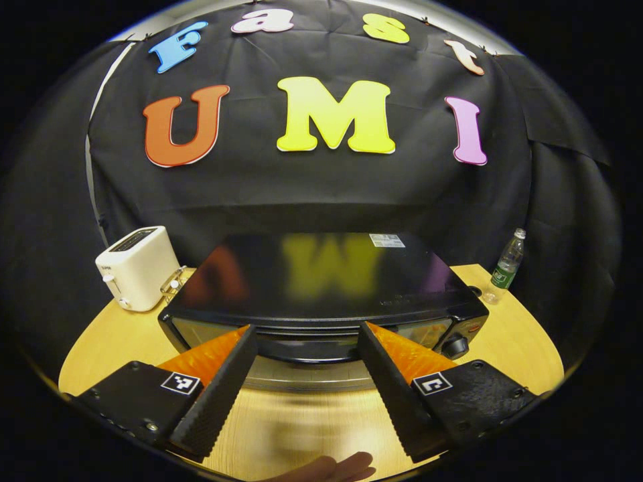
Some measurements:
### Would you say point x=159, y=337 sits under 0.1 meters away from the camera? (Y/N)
N

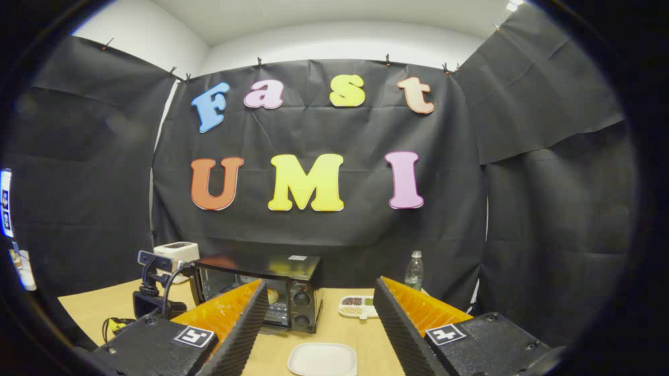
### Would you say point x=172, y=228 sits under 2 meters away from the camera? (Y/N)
Y

